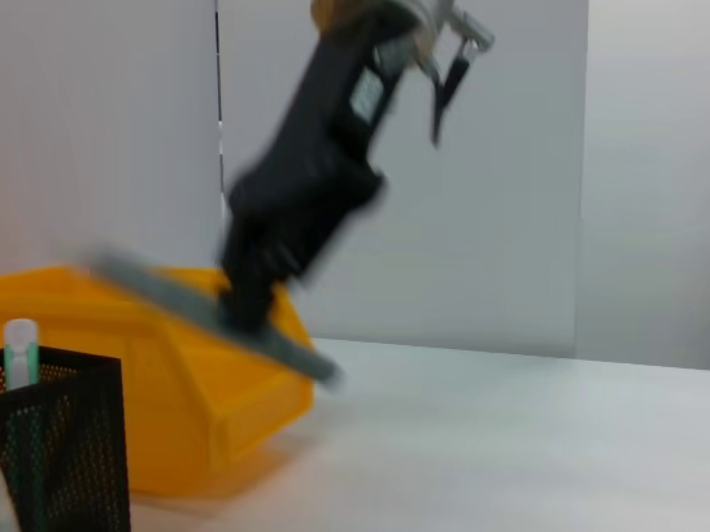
Operator: Under 36 centimetres from the camera, the spot at pixel (379, 357)? (Y/N)
Robot: N
Operator: Estimate the depth separation of the spot at pixel (541, 212) relative to the spot at pixel (493, 439). Round it. Spell it out.
Robot: twenty-five centimetres
Operator: Find the distance between the spot at pixel (538, 422) and the camera. Round it. Spell it out.
Robot: sixty-one centimetres
Operator: What is the distance between the camera and the spot at pixel (62, 27)? Round it. Spell it out.
Robot: sixty-six centimetres
Operator: Now find how far the spot at pixel (653, 367) is from the spot at pixel (379, 357). Round it. Spell it out.
Robot: twenty-six centimetres
